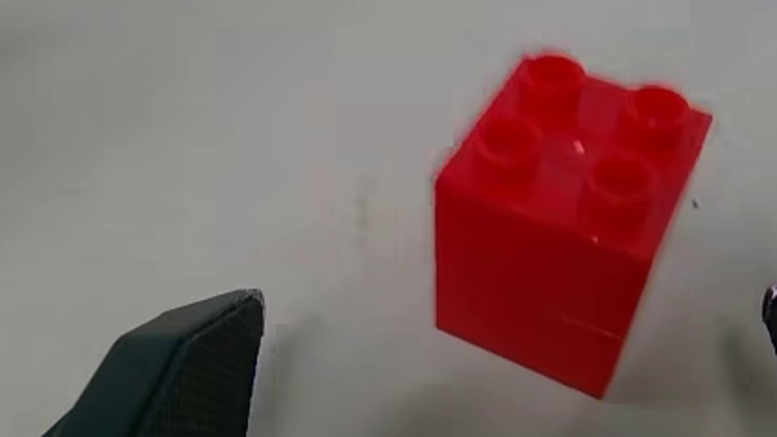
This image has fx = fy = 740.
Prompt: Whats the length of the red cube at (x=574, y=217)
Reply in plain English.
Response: It measures roughly 4 centimetres.

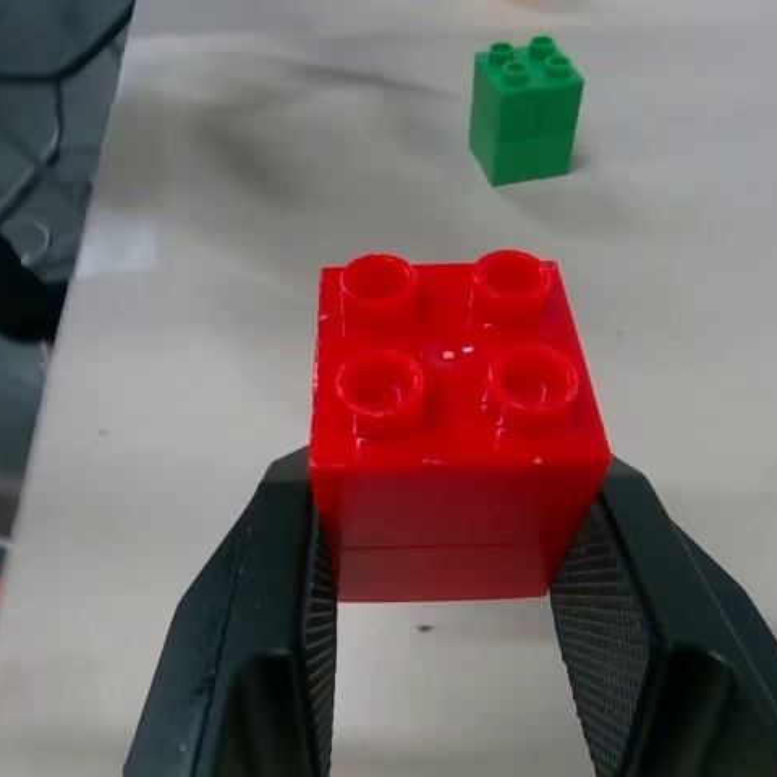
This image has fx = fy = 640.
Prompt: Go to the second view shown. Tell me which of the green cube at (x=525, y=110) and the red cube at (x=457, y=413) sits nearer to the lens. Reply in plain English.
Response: Going with the red cube.

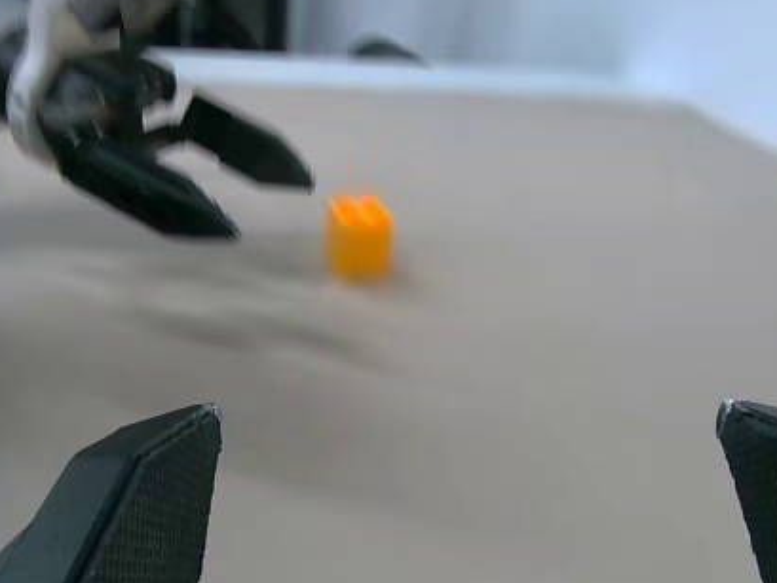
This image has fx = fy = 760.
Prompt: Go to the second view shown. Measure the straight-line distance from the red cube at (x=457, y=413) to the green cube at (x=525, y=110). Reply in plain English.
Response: Straight line: 19 centimetres.

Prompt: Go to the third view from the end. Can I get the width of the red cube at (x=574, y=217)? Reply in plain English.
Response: My estimate is 3 centimetres.

